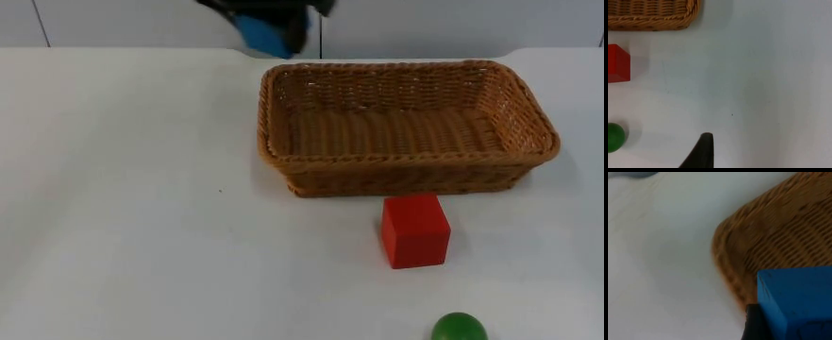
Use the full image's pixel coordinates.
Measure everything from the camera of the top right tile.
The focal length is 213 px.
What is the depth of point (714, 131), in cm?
34.7
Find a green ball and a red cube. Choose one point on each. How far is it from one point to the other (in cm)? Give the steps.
Green ball: at (615, 137), depth ≈ 31.7 cm
Red cube: at (617, 63), depth ≈ 33.2 cm
Gap in the image plane ≈ 11.0 cm
Depth gap = 33.2 - 31.7 = 1.5 cm
Total distance = sqrt(gap in the image plane^2 + depth gap^2) = sqrt(11.0^2 + 1.5^2) = 11.1 cm
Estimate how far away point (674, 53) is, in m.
0.382
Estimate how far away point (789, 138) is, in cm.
34.1
